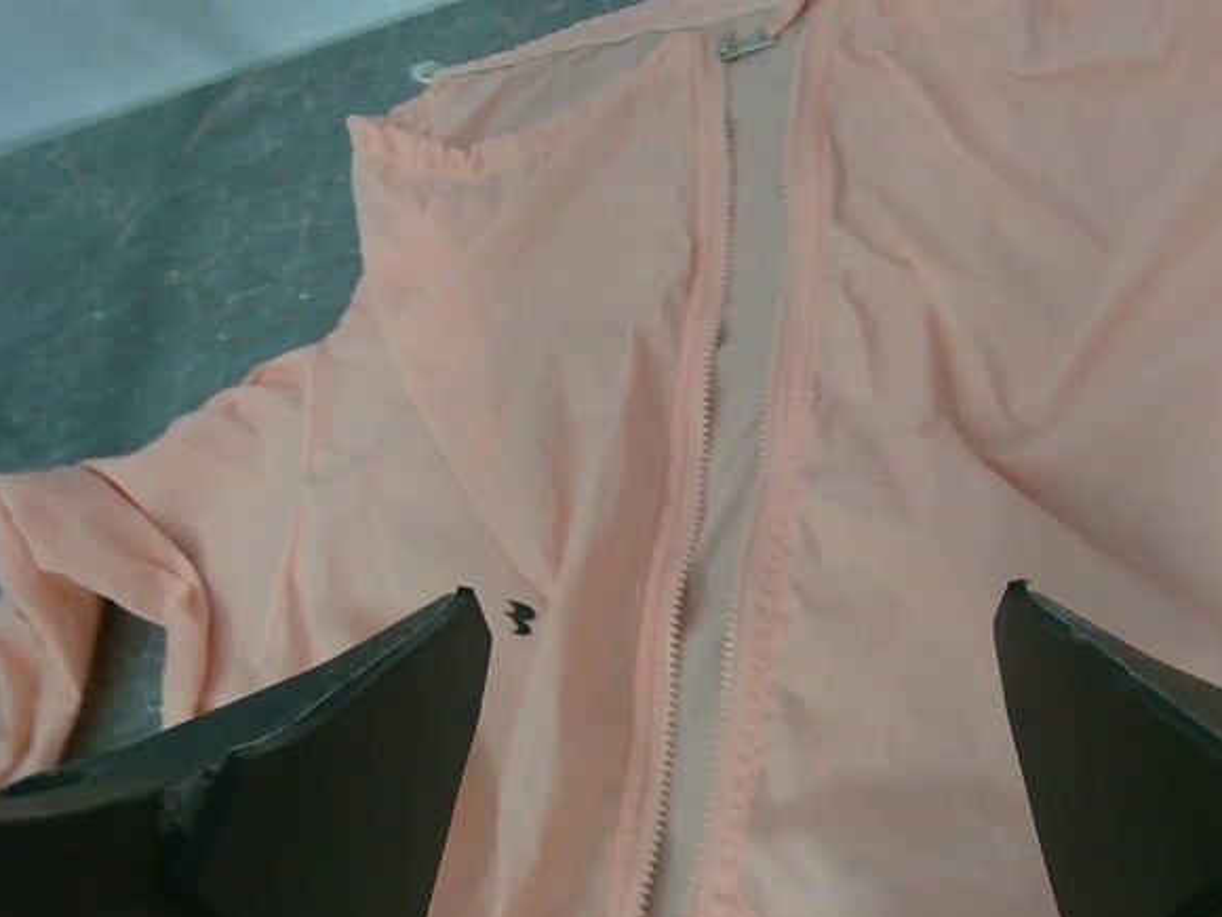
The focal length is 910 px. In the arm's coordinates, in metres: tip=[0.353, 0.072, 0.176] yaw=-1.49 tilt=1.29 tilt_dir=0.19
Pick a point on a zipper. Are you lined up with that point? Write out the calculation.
Zipper: at (700, 481)
Spot straight below the gripper: (930, 737)
Offset right in the image ≈ -0.082 m
Offset up in the image ≈ 0.101 m
Image right, in the arm's axes = (cos(yaw), sin(yaw)) = (cos(-1.49), sin(-1.49)) = (0.081, -0.997)
Image up, in the arm's axes = (-sin(yaw), cos(yaw)) = (0.997, 0.081)
Move = offset right * image right + offset up * image up = -0.082 * (0.081, -0.997) + 0.101 * (0.997, 0.081) = (0.094, 0.090) m
Target = tip + move = (0.353, 0.072) + (0.094, 0.090) = (0.447, 0.162) m
Distance to move = sqrt(0.094^2 + 0.090^2) = 0.130 m
Lined up (within 0.02 m)? 0.130 >= 0.02, so no
